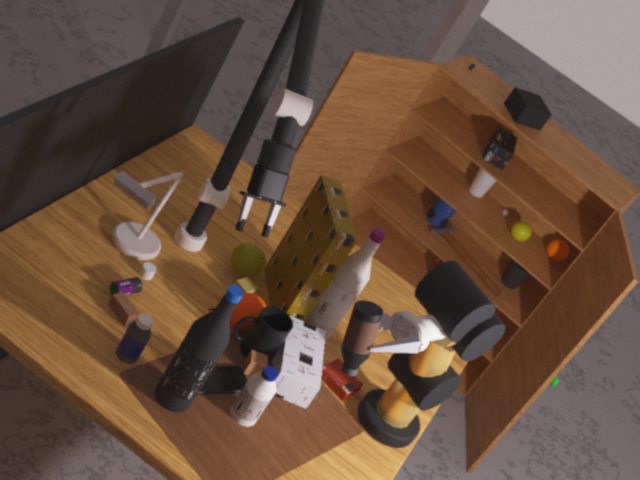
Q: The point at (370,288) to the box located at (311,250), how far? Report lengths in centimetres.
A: 41 centimeters
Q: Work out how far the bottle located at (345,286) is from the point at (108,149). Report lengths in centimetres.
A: 63 centimeters
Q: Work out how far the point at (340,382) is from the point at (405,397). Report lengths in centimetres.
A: 16 centimeters
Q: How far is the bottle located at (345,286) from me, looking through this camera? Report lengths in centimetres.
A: 239 centimeters
